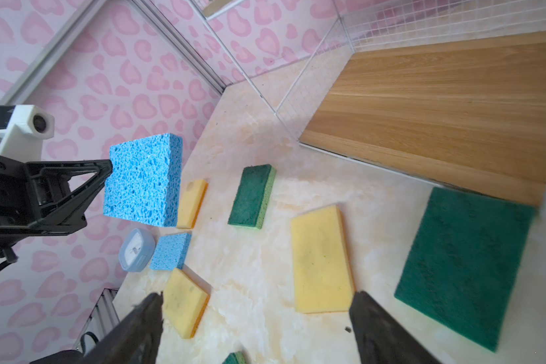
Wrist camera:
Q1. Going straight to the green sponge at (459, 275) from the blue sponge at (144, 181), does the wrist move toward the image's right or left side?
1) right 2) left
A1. 1

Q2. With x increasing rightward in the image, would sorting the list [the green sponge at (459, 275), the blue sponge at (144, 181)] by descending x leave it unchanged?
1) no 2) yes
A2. 2

